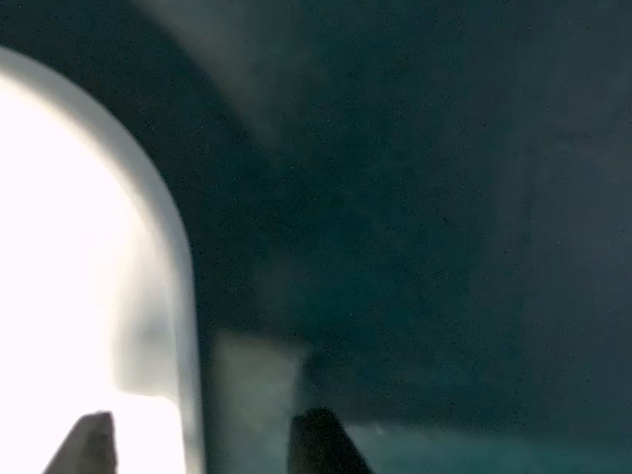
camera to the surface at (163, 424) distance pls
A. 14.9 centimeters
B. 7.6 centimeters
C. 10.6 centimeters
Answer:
C
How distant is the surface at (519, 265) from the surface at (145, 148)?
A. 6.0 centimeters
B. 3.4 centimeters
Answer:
A
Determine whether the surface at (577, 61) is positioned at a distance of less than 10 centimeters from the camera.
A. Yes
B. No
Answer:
A
